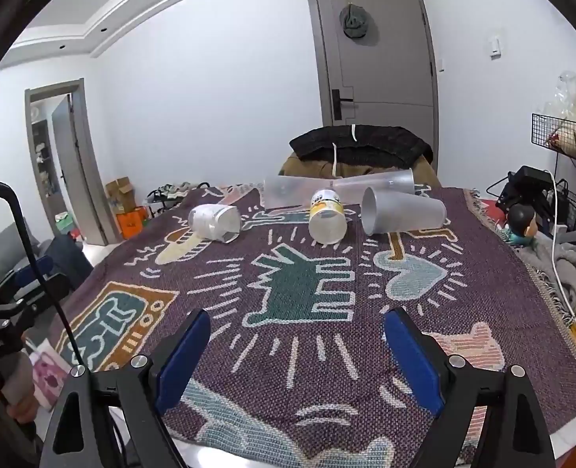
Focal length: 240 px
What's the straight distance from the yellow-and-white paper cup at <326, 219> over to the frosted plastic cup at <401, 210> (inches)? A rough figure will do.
Approximately 5 in
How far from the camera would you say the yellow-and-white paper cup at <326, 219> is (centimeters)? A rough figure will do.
Approximately 39 cm
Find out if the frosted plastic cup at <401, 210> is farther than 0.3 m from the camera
Yes
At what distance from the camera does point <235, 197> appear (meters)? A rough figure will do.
Approximately 0.66 m
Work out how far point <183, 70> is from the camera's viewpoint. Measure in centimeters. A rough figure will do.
Approximately 161 cm
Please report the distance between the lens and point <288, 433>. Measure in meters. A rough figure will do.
Approximately 0.15 m
